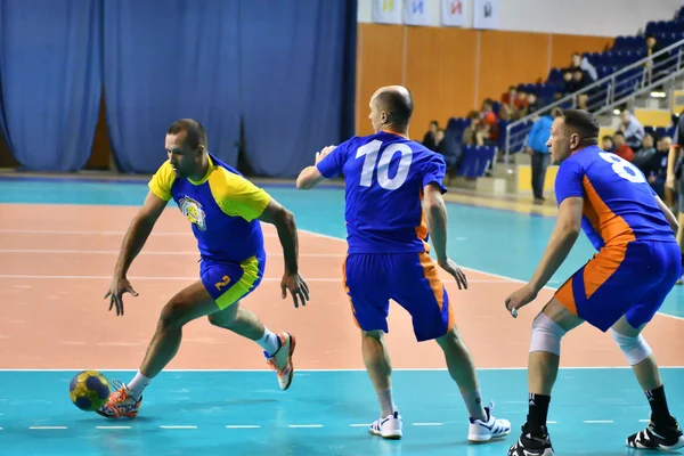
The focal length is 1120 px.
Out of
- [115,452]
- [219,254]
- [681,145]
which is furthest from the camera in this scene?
[681,145]

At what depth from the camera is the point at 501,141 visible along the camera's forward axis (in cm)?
2617

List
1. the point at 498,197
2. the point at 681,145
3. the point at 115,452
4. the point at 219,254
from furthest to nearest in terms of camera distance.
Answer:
the point at 498,197 > the point at 681,145 > the point at 219,254 > the point at 115,452

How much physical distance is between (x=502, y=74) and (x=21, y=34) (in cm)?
1295

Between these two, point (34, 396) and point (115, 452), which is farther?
point (34, 396)

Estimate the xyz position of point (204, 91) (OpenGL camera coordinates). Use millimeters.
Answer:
(-3583, 3553, -29141)

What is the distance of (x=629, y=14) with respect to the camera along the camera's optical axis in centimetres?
3177

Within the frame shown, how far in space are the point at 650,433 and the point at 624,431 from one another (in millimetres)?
369

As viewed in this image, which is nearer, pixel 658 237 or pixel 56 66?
pixel 658 237

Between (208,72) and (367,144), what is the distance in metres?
24.2

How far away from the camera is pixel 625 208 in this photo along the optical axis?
509 cm

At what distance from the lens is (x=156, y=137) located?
29.0 meters

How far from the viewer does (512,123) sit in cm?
2573

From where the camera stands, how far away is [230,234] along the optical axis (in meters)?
5.94

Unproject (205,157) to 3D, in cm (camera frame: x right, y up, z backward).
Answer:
(-70, 36, -575)

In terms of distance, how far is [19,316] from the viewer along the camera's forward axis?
338 inches

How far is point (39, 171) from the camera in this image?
28953mm

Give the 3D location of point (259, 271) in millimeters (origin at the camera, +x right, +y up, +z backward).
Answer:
(-452, -240, -6113)

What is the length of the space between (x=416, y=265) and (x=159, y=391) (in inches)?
75.3

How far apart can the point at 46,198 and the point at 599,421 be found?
51.7ft

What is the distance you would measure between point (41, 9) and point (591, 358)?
2324cm

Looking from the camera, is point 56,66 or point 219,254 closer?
point 219,254

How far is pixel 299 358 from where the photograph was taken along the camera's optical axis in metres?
7.43
